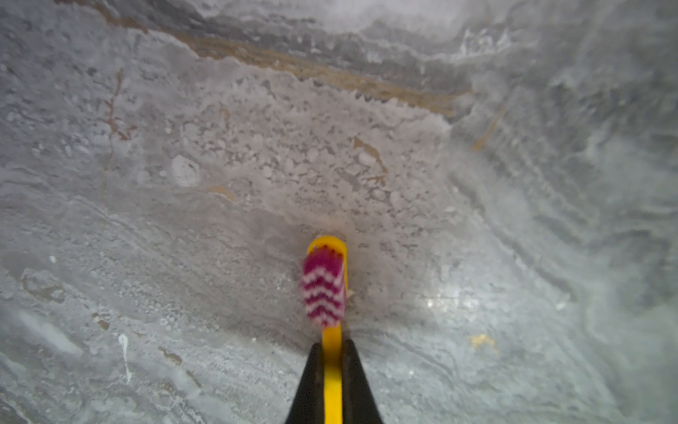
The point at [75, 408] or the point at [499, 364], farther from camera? The point at [75, 408].
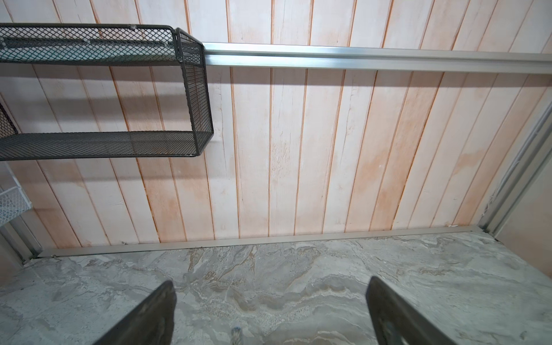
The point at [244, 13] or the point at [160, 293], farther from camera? The point at [244, 13].
